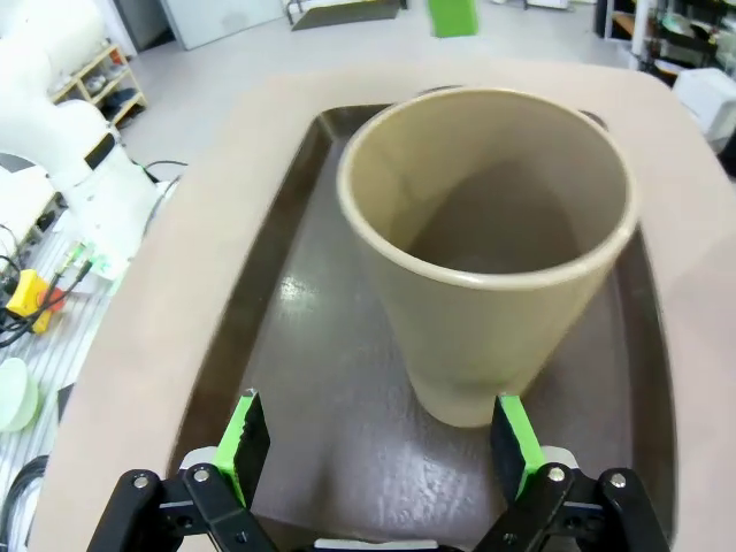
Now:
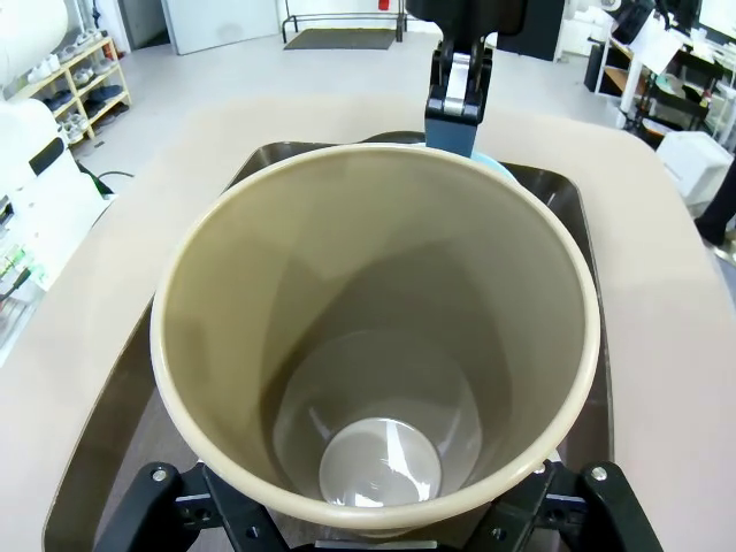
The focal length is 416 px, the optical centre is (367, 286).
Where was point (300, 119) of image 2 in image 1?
[343, 87]
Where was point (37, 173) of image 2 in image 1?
[92, 167]
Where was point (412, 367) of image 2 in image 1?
[505, 258]
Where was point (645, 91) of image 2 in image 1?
[654, 33]
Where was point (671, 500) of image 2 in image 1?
[721, 381]
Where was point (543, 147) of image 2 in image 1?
[569, 91]
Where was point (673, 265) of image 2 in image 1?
[697, 184]
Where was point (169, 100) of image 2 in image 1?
[185, 95]
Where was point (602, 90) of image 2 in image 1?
[612, 35]
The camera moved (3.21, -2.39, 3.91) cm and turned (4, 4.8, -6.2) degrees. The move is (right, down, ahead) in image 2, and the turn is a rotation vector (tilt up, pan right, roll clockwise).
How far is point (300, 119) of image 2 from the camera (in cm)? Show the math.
Match in image 1: (343, 87)
Lens distortion: too large to triangulate
Depth ≈ 45.3 cm
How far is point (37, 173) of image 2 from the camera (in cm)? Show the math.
Match in image 1: (92, 167)
Lens distortion: too large to triangulate
Depth ≈ 38.3 cm
